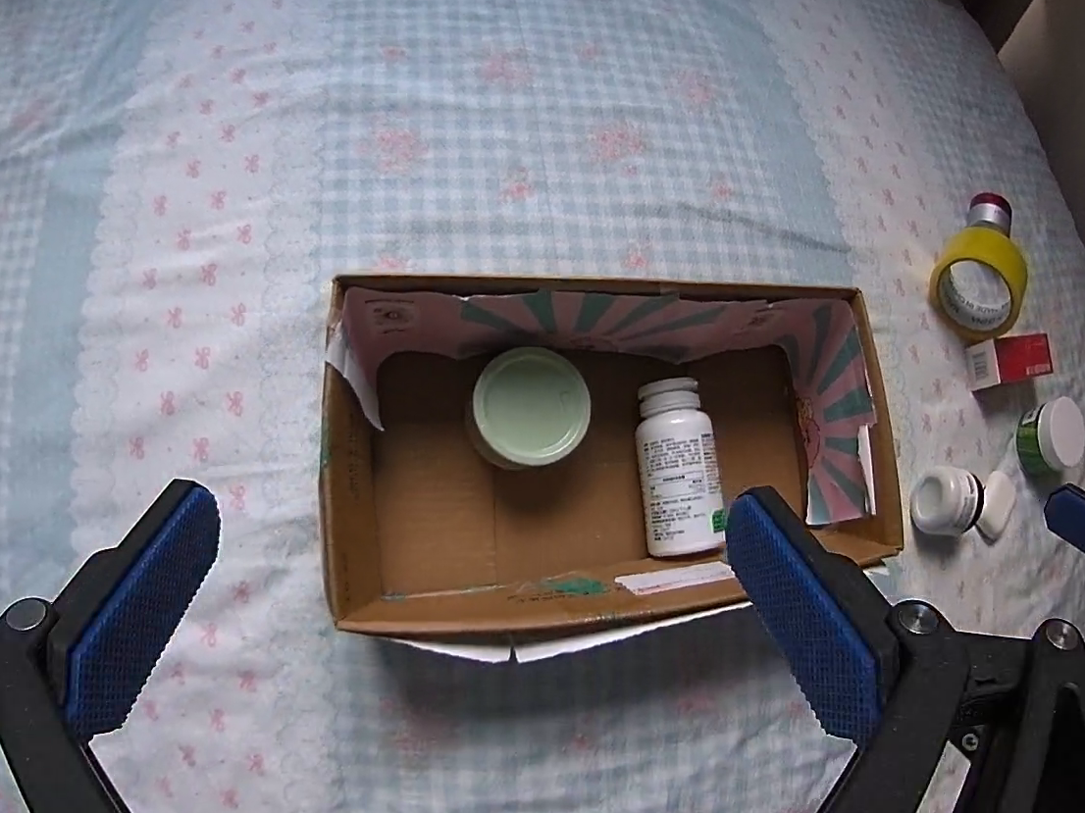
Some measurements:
Since the yellow tape roll won't move, the white-lidded green jar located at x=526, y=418 must go to the right in the image to meet it.
direction to move the yellow tape roll to reach the cardboard box located at x=439, y=541, left or right: left
Looking at the image, the white-lidded green jar is positioned relative to the yellow tape roll in this vertical direction: down.
